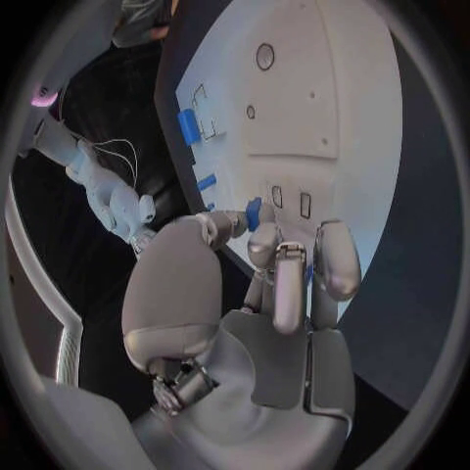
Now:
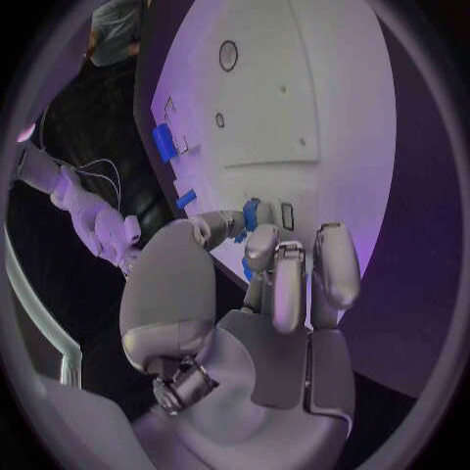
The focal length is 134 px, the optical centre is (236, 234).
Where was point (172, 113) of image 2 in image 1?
[202, 99]
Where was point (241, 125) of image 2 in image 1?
[270, 119]
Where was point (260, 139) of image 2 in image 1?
[287, 134]
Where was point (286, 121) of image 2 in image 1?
[311, 122]
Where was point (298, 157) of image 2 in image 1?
[318, 153]
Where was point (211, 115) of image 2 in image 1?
[242, 106]
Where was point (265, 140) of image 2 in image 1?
[291, 135]
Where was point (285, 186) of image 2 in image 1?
[305, 178]
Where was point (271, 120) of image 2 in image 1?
[298, 119]
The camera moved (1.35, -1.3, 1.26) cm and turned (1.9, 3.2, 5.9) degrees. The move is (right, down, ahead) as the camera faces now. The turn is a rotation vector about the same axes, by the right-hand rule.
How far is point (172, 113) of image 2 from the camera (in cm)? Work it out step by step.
Same point in image 1: (202, 99)
Lens distortion: too large to triangulate
Estimated depth ≈ 14.5 cm
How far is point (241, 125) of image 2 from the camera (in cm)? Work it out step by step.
Same point in image 1: (270, 119)
Lens distortion: too large to triangulate
Estimated depth ≈ 10.1 cm
